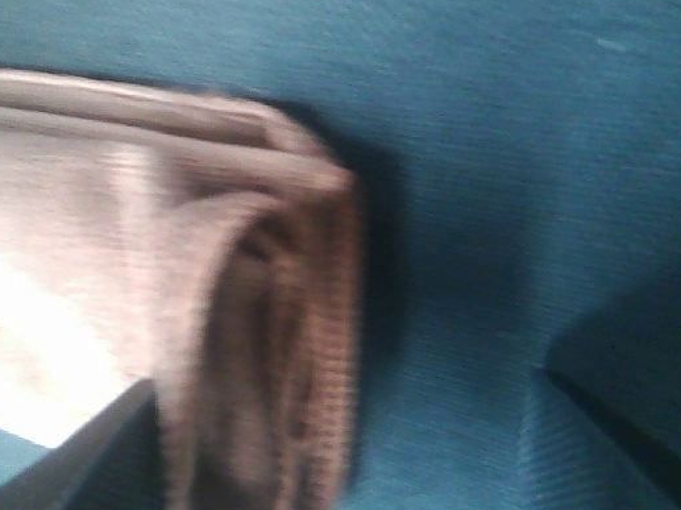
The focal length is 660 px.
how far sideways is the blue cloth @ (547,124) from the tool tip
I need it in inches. 1.5 to the right
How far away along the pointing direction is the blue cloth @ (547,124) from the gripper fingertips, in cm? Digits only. 1.9
